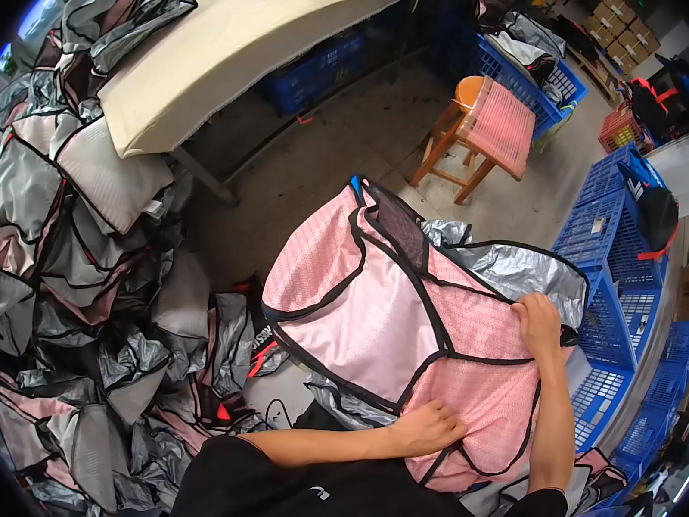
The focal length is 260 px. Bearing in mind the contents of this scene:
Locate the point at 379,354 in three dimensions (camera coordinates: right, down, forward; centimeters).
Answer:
(5.3, 15.1, 39.2)

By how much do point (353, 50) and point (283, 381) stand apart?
1625mm

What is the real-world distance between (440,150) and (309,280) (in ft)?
2.36

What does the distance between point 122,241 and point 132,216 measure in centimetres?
15.0

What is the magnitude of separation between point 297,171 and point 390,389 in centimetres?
107.9

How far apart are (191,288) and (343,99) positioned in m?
1.16

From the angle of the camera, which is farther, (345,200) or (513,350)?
(345,200)

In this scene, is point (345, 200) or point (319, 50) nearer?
point (345, 200)

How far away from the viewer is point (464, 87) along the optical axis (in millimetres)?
643

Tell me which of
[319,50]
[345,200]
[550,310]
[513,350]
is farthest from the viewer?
[319,50]

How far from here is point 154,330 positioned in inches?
27.21

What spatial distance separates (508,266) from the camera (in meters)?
0.48

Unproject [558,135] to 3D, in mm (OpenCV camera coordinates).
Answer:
(1434, -827, 1191)

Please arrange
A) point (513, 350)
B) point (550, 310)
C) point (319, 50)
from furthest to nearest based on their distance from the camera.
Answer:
point (319, 50) → point (513, 350) → point (550, 310)

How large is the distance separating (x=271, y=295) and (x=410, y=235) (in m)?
0.30

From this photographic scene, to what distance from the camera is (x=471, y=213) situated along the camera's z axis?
1.19 m

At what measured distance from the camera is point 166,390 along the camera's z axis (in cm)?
75.8

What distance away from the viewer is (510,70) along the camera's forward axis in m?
0.82

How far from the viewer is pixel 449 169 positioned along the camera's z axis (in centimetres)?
124.4

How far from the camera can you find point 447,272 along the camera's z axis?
1.603 feet

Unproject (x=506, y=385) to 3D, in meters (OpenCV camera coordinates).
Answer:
(0.304, 0.241, 0.387)

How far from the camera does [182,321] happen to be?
75.3 cm

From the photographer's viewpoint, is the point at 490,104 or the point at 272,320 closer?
the point at 272,320
